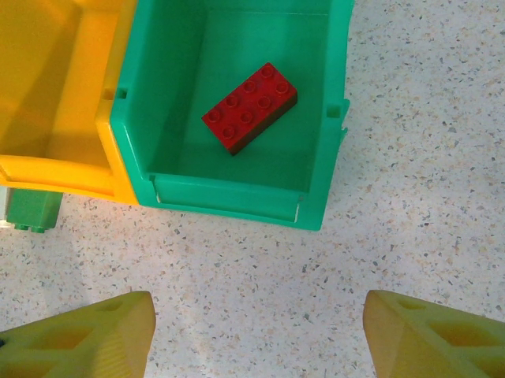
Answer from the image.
Suppose the picture is shown in a mirror. Does the green brick at (31, 209) then appear on the left?
no
Which way should the camera turn, left or right, for the yellow bin at (63, 169) to leave the frame before whatever is at the centre of the current view does?
right
